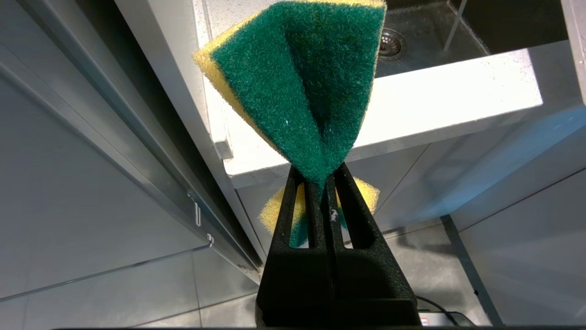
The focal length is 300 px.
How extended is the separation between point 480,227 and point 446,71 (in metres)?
0.734

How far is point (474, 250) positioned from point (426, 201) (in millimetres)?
376

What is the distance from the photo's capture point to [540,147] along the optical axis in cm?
62.3

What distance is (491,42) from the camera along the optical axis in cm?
72.3

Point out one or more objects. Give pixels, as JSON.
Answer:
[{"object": "folded green-and-yellow sponge", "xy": [297, 86]}]

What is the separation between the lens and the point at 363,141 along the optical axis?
1.243ft

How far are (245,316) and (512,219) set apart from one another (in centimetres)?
88.6

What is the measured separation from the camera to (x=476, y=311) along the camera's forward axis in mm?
995

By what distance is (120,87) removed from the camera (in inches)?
8.02

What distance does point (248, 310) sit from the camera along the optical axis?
103.1 cm

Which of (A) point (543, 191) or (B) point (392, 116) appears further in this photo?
(A) point (543, 191)

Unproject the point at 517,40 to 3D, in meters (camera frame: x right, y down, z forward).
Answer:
(0.495, -0.286, 0.655)

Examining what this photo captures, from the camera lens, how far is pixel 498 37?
699 millimetres

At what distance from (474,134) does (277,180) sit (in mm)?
327

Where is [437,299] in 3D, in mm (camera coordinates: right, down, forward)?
(488, 448, 1011)

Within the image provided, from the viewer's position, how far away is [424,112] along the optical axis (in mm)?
397

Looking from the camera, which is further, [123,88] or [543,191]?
[543,191]

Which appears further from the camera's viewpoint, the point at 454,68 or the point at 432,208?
the point at 432,208
